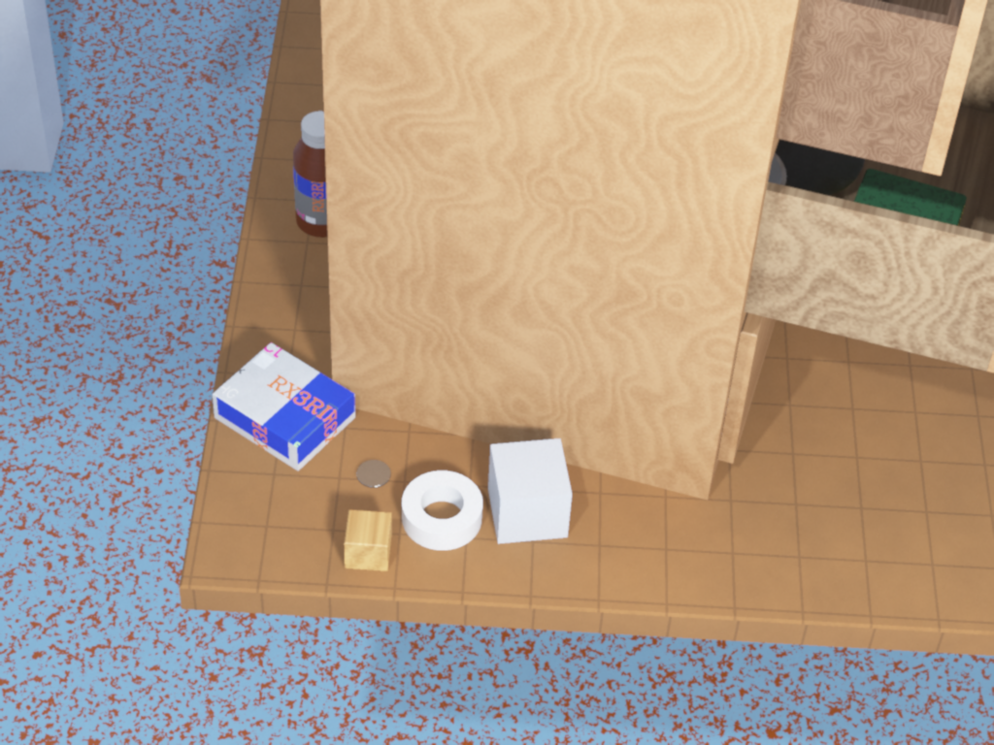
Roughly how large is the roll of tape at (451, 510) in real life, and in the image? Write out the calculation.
Real size: about 5.8 cm
Endpoints: (402, 510), (481, 510)
Size in the image = 481 - 402 = 79 px
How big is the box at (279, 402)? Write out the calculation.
Real size: about 9.0 cm
Endpoints: (235, 374), (334, 437)
Size in the image = sqrt((334 - 235)^2 + (437 - 374)^2) = 117 px
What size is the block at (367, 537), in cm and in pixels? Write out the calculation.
Real size: about 4.1 cm
Endpoints: (365, 568), (369, 511)
Size in the image = sqrt((369 - 365)^2 + (568 - 511)^2) = 57 px
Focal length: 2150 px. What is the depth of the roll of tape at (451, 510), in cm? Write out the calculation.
Depth = focal length * real size / size in the image = 2150 * 5.8 / 79 = 157.8 cm
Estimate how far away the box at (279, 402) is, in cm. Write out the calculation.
Depth = focal length * real size / size in the image = 2150 * 9.0 / 117 = 165.4 cm
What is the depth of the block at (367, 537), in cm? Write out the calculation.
Depth = focal length * real size / size in the image = 2150 * 4.1 / 57 = 154.6 cm
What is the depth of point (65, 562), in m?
2.585
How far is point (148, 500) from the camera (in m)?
2.652
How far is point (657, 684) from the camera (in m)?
2.502
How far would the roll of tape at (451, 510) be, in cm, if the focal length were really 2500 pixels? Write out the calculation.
Depth = focal length * real size / size in the image = 2500 * 5.8 / 79 = 183.5 cm
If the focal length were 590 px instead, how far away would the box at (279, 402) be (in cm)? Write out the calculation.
Depth = focal length * real size / size in the image = 590 * 9.0 / 117 = 45.4 cm
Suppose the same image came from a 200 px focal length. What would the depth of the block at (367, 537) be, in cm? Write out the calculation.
Depth = focal length * real size / size in the image = 200 * 4.1 / 57 = 14.4 cm
